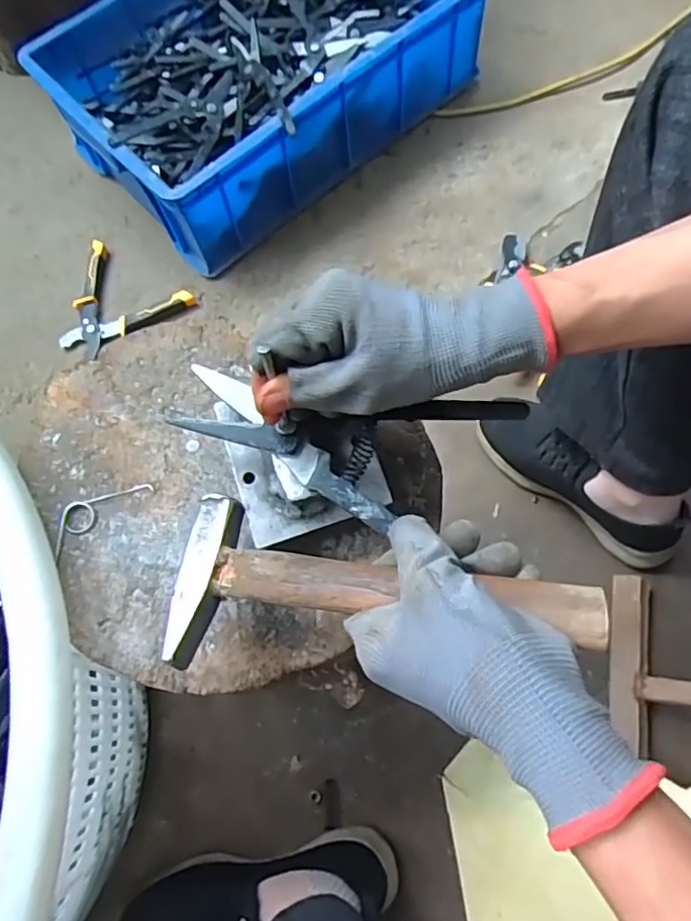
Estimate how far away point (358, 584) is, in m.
0.281
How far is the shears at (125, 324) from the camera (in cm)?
79.2
